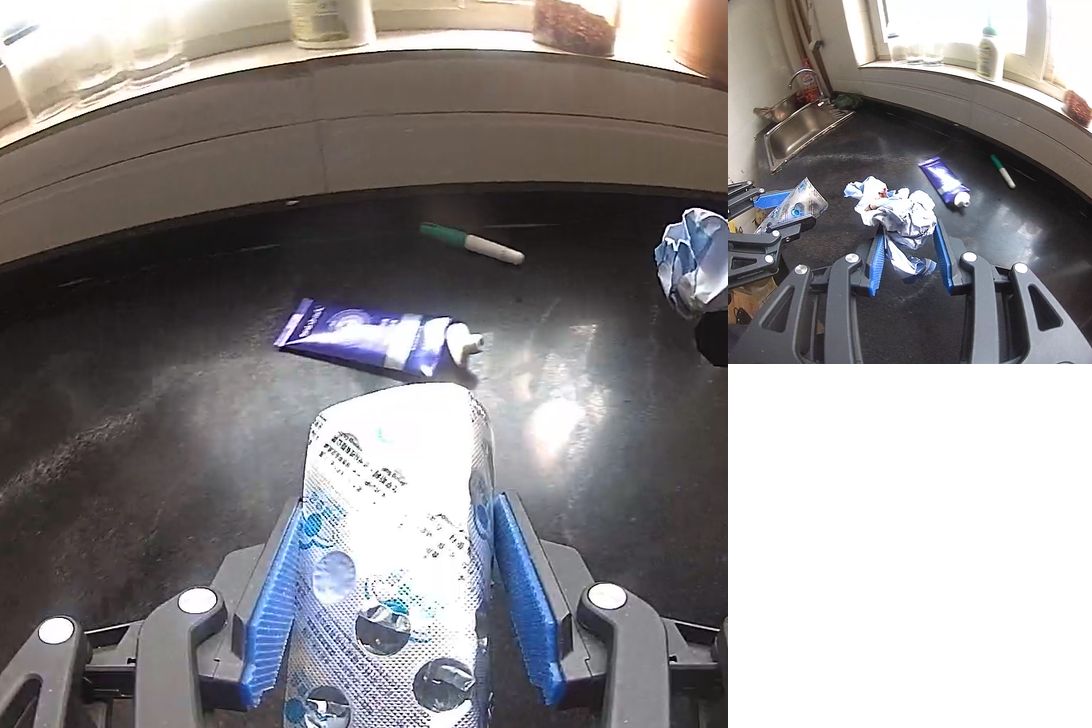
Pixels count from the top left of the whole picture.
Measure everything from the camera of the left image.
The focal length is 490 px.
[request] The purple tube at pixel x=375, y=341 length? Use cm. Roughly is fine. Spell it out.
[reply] fifteen centimetres
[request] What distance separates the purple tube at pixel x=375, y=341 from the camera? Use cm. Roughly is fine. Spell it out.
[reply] thirty-five centimetres
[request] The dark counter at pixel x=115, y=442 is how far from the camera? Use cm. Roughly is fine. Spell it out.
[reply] thirty-one centimetres
